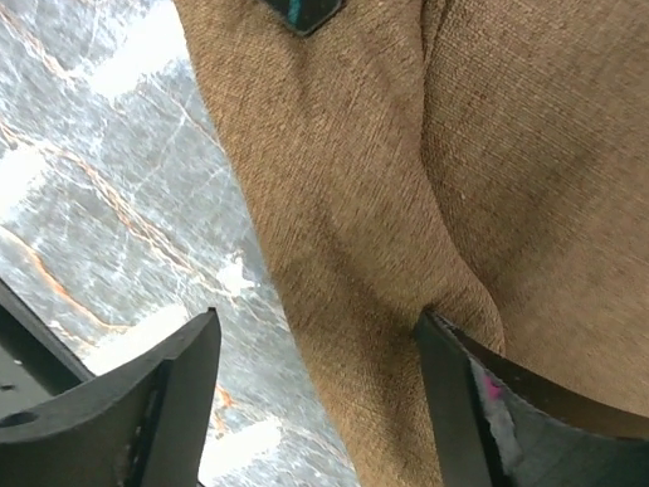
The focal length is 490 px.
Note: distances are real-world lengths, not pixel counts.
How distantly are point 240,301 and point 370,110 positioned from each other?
82mm

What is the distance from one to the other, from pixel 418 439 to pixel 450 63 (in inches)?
4.33

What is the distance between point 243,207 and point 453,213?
0.214 feet

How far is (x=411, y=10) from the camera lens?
0.400 feet

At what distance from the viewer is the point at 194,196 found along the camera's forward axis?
0.16 meters

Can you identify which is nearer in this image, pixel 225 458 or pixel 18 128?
pixel 18 128

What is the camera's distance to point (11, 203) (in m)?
0.17

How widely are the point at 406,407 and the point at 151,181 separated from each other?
106 mm

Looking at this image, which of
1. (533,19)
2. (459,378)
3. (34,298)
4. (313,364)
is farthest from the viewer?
(34,298)

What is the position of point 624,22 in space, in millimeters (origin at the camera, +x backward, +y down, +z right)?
(-125, -56, 76)

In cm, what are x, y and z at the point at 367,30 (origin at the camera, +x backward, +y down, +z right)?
(-12.1, -5.2, 1.1)

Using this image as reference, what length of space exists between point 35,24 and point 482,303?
153 millimetres

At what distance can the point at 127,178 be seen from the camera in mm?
158

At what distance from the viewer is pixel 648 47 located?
0.13m

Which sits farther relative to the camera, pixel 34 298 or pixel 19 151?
pixel 34 298

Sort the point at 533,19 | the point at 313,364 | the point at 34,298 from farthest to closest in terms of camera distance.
1. the point at 34,298
2. the point at 313,364
3. the point at 533,19

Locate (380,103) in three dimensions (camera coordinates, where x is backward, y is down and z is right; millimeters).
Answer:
(-124, -35, 14)

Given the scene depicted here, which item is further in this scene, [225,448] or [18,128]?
[225,448]

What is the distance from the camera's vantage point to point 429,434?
0.489ft

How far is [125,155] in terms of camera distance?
0.509 feet

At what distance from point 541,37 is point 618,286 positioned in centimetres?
7.9

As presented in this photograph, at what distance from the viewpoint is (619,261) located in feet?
0.49

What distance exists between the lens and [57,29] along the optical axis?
0.14 metres
